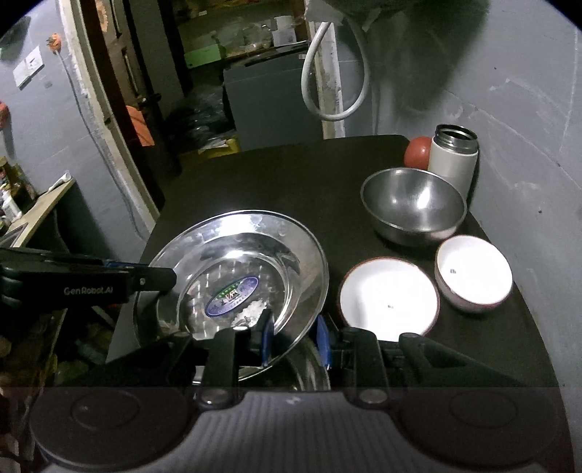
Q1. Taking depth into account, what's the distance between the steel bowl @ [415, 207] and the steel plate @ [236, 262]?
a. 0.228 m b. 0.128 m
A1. a.

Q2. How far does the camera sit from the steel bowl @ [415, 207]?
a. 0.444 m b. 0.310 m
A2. b.

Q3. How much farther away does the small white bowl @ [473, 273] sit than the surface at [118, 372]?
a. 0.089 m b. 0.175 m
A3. b.

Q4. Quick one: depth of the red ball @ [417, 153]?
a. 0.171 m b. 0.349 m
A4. b.

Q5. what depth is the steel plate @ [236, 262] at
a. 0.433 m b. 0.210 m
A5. b.

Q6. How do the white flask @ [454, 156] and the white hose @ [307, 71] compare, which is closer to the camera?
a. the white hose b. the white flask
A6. b.

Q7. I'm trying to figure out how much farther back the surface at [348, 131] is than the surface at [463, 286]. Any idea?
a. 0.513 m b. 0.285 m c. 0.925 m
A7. a.

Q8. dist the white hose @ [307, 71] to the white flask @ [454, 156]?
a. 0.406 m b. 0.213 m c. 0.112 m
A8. a.

